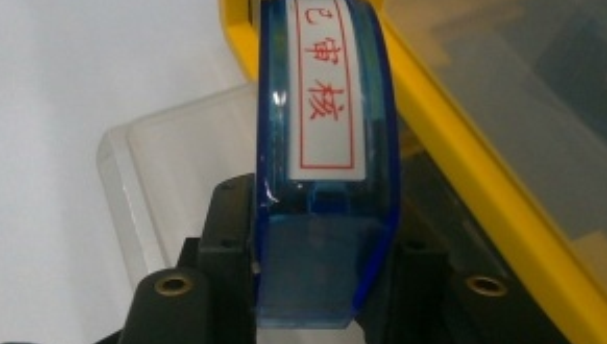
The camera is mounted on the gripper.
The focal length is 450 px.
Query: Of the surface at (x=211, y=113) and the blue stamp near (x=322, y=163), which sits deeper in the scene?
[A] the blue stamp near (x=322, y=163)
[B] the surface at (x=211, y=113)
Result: B
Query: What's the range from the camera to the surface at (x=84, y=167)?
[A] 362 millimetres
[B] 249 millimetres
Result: B
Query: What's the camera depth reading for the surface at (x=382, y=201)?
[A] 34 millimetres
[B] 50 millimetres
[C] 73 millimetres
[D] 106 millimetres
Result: C
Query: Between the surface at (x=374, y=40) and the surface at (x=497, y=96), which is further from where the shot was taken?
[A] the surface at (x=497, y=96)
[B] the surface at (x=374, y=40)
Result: A
